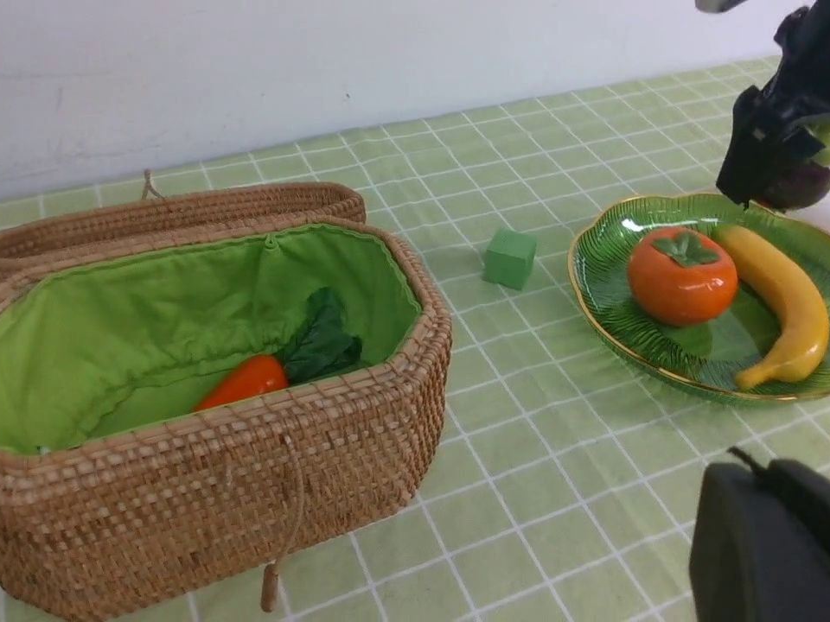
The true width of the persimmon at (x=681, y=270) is 3.2 inches.
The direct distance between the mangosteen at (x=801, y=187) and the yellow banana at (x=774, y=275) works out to 6.0 inches.
